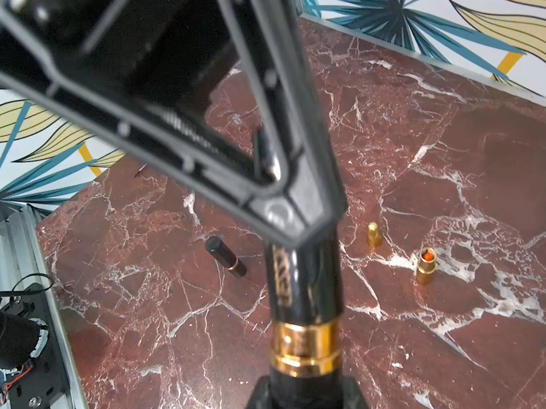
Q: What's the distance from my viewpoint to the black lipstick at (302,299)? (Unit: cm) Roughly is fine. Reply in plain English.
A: Along the camera's viewing axis, the black lipstick at (302,299) is 8 centimeters out.
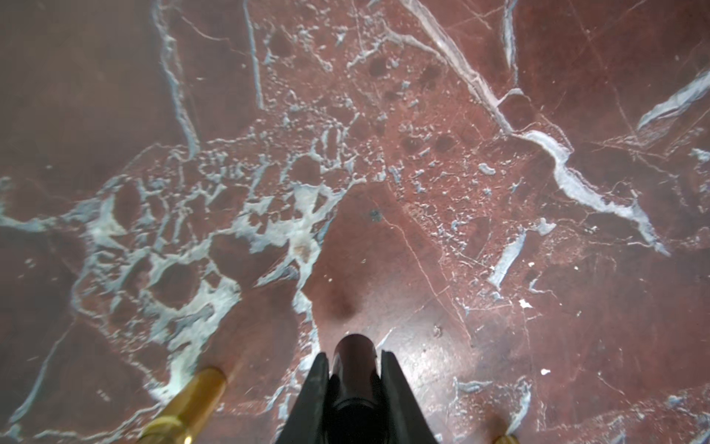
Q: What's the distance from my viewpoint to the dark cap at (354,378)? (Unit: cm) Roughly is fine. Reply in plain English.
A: Along the camera's viewing axis, the dark cap at (354,378) is 8 centimeters out.
